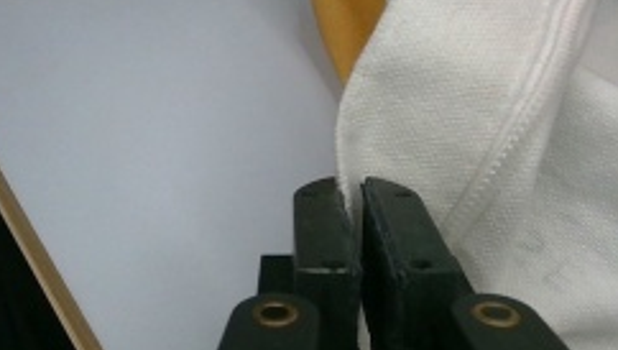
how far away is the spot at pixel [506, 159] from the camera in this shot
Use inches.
3.7 in
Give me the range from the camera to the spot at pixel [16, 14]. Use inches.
7.2 in
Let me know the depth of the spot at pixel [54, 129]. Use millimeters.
163 mm
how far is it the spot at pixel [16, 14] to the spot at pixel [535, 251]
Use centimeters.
17.3 cm
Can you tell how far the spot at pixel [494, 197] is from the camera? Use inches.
3.9 in
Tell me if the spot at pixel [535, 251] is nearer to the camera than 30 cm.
yes
